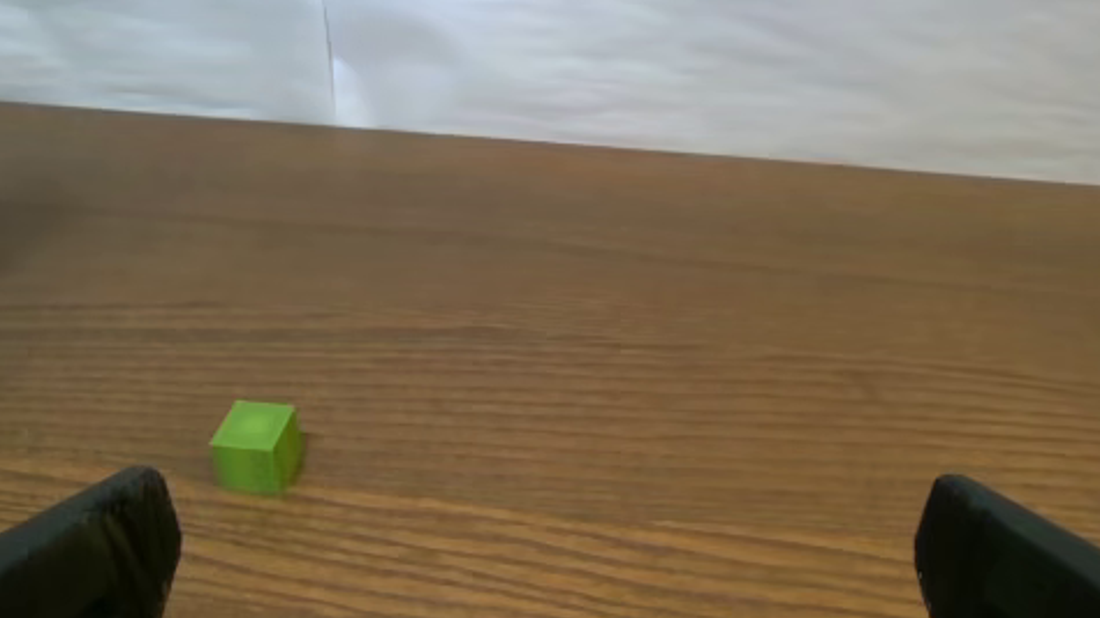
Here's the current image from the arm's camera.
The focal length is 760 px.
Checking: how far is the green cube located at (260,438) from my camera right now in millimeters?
roughly 303 millimeters
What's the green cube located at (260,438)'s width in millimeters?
roughly 36 millimeters
